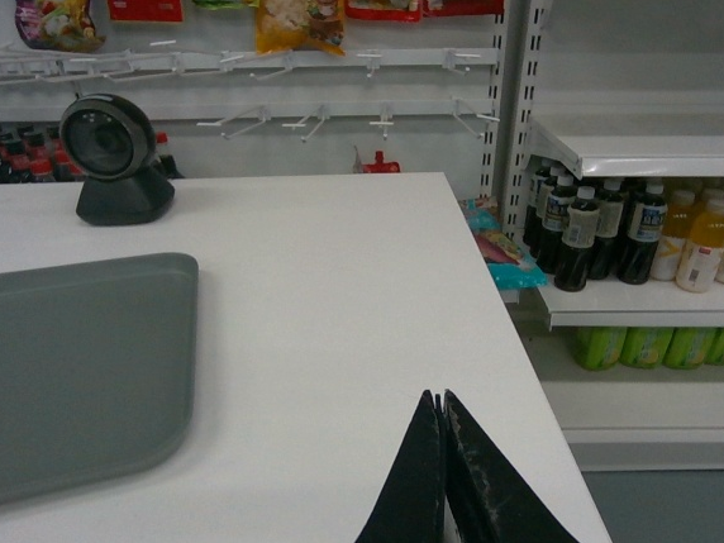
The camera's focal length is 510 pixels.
**Question:** Figure out whether pixel [403, 108] or pixel [237, 332] is nearer the camera.
Options: pixel [403, 108] | pixel [237, 332]
**Answer:** pixel [237, 332]

**Question:** How far would I have to move to get from pixel [536, 149] to pixel [403, 108] in a straight line?
Options: 73.0cm | 30.4cm | 19.6cm | 47.1cm
**Answer:** 30.4cm

**Question:** Where along the depth axis is pixel [536, 149], counting from the camera?
Options: 189.6cm | 108.8cm
**Answer:** 108.8cm

**Question:** Tell me how far into the scene pixel [272, 108] sits, measured from the camera.
Options: 60.3cm | 113.8cm
**Answer:** 113.8cm

**Question:** Pixel [237, 332] is how far from pixel [547, 131]?
Options: 191.3cm | 125.2cm | 53.6cm | 81.9cm
**Answer:** 81.9cm

**Question:** Which one is deeper in the image, pixel [547, 131] or pixel [527, 223]?
Options: pixel [527, 223] | pixel [547, 131]
**Answer:** pixel [527, 223]

**Question:** 50cm — is pixel [677, 361] closer than that to the camera?
Options: No | Yes
**Answer:** No

